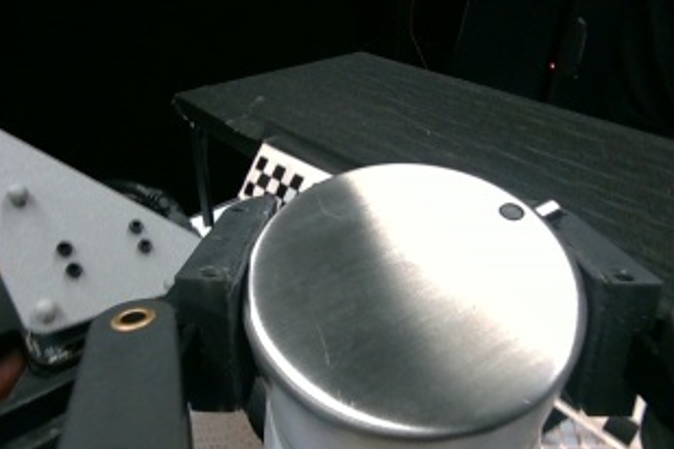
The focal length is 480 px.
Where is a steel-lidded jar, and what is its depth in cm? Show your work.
Pixel: (415, 314)
Opposite edges: (247, 312), (583, 312)
Span in pixels = 583 - 247 = 336 px
Real span ~ 4.1 cm
Depth = focal length * real span / span in pixels = 480 * 4.1 / 336 = 5.9 cm
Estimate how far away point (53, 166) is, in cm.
14.2
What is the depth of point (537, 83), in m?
1.570
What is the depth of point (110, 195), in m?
0.150
